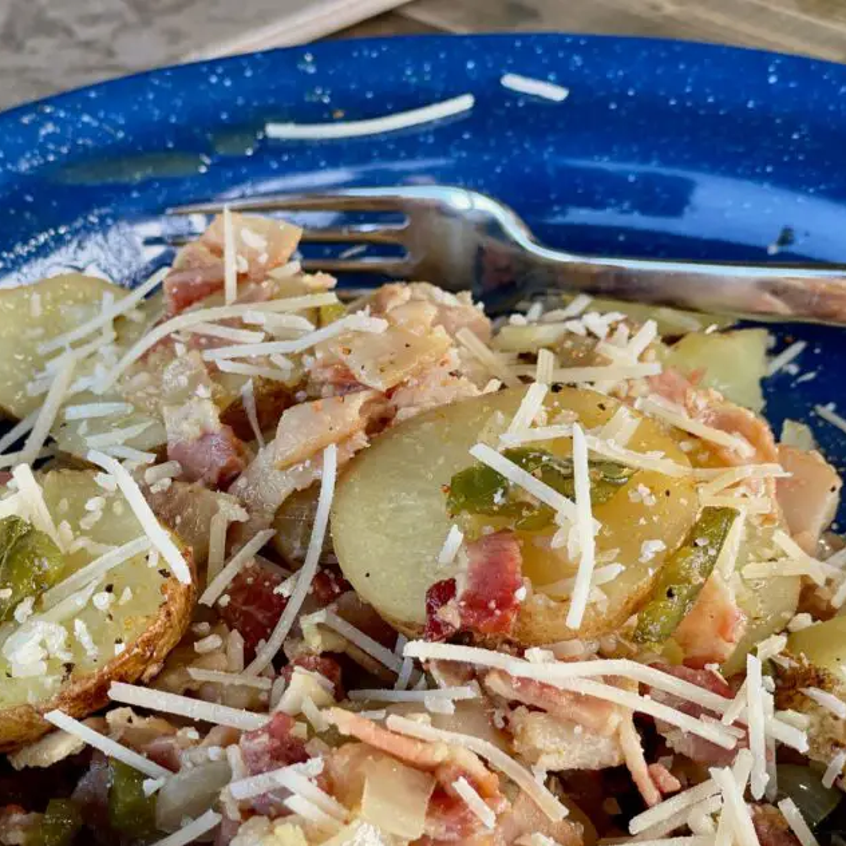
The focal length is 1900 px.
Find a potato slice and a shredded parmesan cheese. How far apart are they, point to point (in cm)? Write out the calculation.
Potato slice: at (419, 521), depth ≈ 27.3 cm
Shredded parmesan cheese: at (307, 566), depth ≈ 28.1 cm
Offset in the image plane ≈ 1.7 cm
Depth offset = 28.1 − 27.3 = 0.8 cm
Total distance = √(offset in the image plane² + depth offset²) = √(1.7² + 0.8²) = 1.9 cm
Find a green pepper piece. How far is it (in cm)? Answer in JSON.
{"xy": [542, 467], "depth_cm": 26.5}
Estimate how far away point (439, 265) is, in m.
0.35
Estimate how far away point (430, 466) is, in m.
0.28
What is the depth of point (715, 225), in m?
0.35
